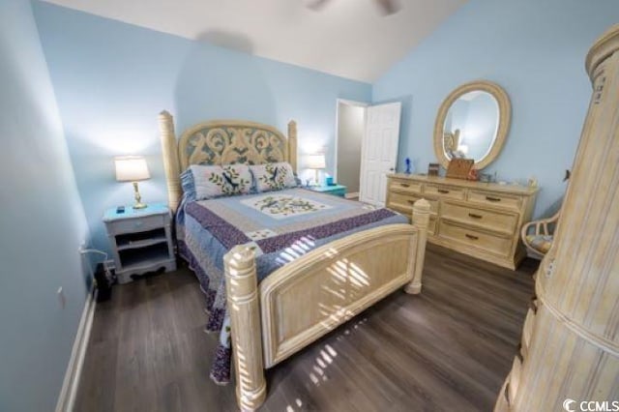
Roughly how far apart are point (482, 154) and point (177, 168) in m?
3.79

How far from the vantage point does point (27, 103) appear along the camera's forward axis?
1.52 m

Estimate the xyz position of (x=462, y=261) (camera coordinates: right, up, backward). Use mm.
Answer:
(1753, -636, -2760)

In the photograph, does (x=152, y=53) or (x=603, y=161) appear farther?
(x=152, y=53)

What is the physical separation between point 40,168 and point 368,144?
168 inches

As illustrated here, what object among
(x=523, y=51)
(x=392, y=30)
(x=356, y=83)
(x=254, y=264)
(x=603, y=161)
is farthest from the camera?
(x=356, y=83)

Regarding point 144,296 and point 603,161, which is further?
point 144,296

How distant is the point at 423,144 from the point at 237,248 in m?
3.65

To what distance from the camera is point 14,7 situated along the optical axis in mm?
1575

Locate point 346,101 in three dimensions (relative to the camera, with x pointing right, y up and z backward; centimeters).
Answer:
(66, 186, -427)

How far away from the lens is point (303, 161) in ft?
13.0

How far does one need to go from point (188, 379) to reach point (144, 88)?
8.85 ft

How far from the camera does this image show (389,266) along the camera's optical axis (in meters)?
1.89

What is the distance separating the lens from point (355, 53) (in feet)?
11.8

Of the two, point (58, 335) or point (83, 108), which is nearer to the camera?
point (58, 335)

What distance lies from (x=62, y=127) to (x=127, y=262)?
4.47 feet

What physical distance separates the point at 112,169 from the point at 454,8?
14.8ft

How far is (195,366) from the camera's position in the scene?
1480 millimetres

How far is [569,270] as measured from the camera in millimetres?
585

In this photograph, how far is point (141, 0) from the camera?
7.17 feet

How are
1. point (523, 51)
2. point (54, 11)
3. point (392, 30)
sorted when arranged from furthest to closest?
point (392, 30) → point (523, 51) → point (54, 11)

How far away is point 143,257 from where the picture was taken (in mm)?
2545

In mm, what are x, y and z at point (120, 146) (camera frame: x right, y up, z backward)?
(-1933, 608, -2467)
